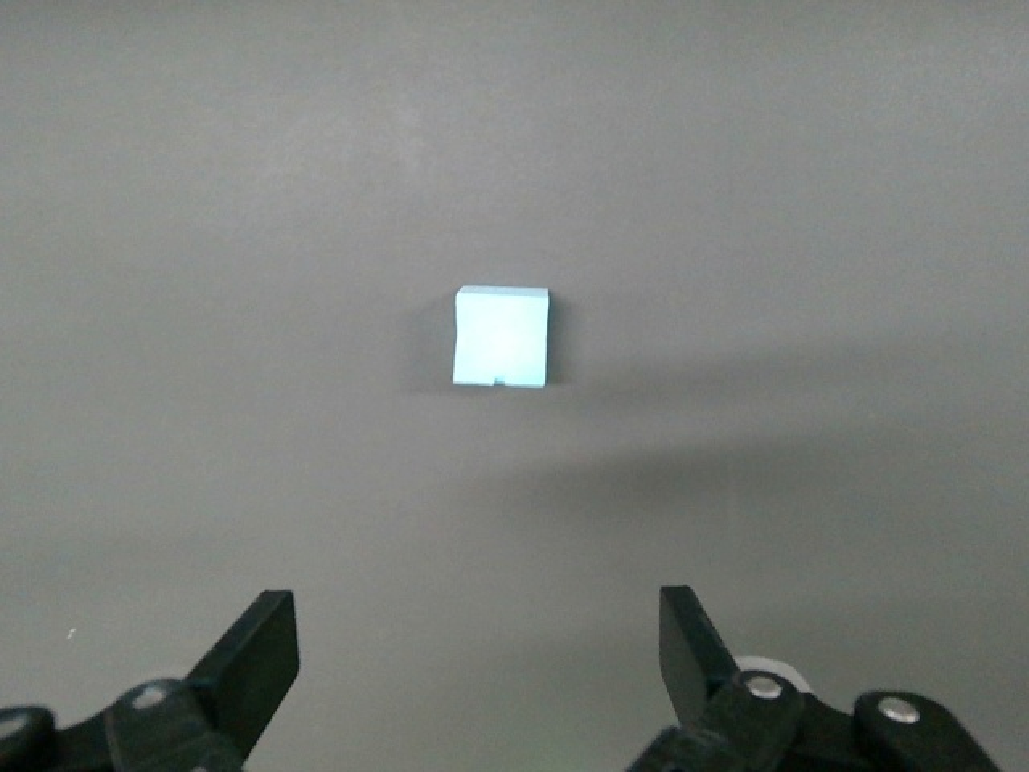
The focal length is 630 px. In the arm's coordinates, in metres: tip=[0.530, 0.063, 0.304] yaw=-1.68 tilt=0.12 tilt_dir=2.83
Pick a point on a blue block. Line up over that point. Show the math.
Blue block: at (500, 336)
Where the gripper would land: (516, 389)
Gap right in the picture ≈ -0.007 m
Gap up in the picture ≈ 0.047 m
Picture right, in the arm's axes = (cos(yaw), sin(yaw)) = (cos(-1.68), sin(-1.68)) = (-0.109, -0.994)
Picture up, in the arm's axes = (-sin(yaw), cos(yaw)) = (0.994, -0.109)
Move = gap right · picture right + gap up · picture up = -0.007 · (-0.109, -0.994) + 0.047 · (0.994, -0.109) = (0.047, 0.002) m
New position = tip + move = (0.530, 0.063) + (0.047, 0.002) = (0.577, 0.065) m
Length of the move = √(0.047² + 0.002²) = 0.047 m
Lined up before the move (within 0.02 m)? 0.047 ≥ 0.02, so no
